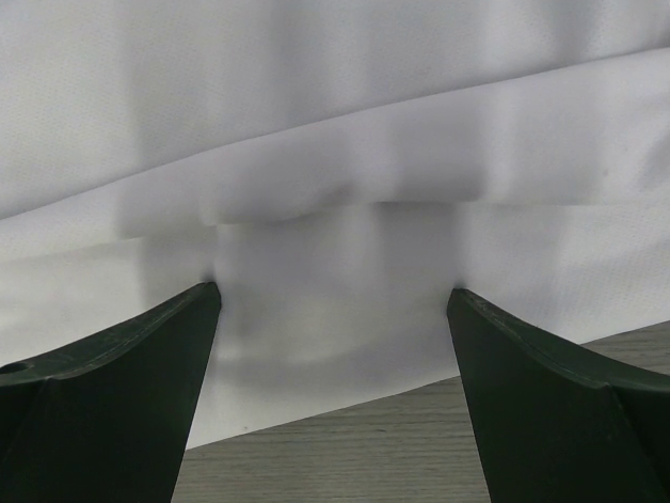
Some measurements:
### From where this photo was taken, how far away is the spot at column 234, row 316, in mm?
151

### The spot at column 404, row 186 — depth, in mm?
135

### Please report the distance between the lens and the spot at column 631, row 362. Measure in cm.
15.6

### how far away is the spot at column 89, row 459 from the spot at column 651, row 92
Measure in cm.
17.5

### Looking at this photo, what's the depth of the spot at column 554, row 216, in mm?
141

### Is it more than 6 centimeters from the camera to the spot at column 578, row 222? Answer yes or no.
yes

